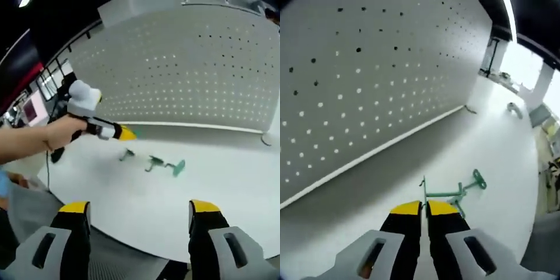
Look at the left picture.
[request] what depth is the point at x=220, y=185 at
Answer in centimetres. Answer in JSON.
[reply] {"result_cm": 21.8}
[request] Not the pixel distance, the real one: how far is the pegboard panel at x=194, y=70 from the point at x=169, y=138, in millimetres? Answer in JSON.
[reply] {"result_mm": 217}
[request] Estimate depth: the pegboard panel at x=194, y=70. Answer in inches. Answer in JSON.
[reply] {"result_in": 10.3}
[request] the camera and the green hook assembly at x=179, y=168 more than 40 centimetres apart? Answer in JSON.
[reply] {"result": false}
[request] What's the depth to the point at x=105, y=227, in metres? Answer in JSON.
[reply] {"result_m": 0.221}
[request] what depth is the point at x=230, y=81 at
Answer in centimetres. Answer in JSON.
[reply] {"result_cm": 23.2}
